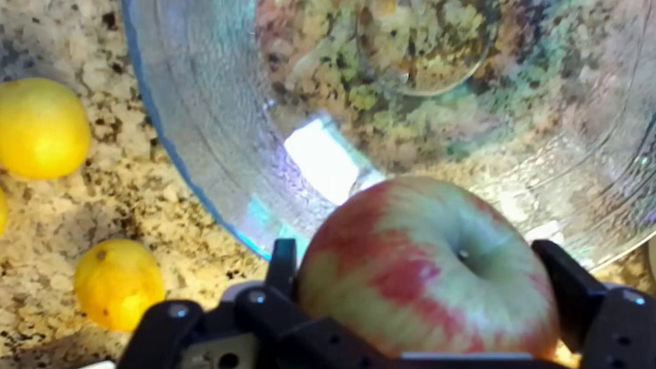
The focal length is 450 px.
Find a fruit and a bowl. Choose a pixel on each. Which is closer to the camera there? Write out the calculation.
Fruit: at (421, 272), depth ≈ 11.3 cm
Bowl: at (570, 129), depth ≈ 31.1 cm
Comparison: 11.3 < 31.1
Answer: fruit
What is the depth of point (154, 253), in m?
0.352
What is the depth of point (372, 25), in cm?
28.1
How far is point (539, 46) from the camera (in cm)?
28.7
